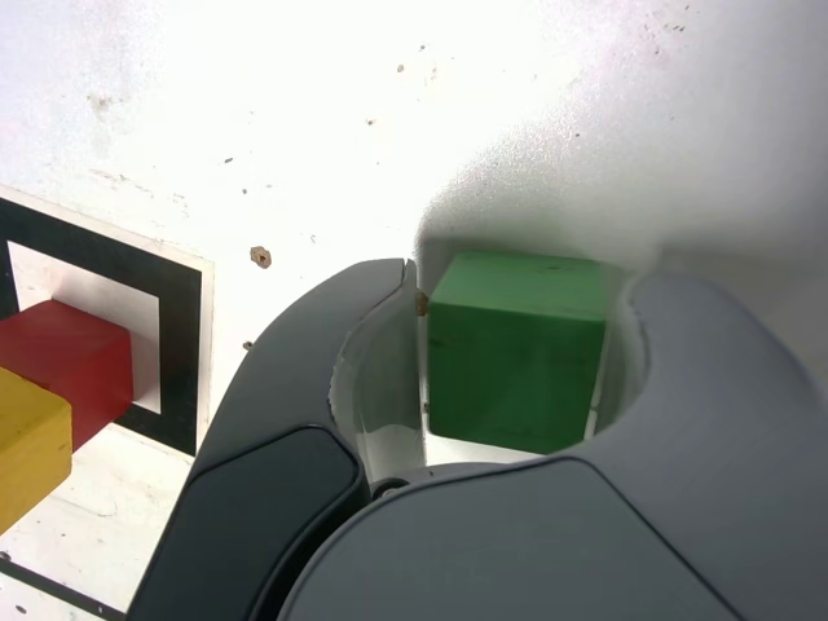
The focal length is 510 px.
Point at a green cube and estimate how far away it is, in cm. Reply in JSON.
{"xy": [518, 349], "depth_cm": 11.4}
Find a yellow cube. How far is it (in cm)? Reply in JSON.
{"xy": [27, 440], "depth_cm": 15.8}
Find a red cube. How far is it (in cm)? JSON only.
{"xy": [71, 357], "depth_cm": 18.6}
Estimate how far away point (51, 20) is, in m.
0.15
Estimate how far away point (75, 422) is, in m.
0.19
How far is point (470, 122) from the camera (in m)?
0.14
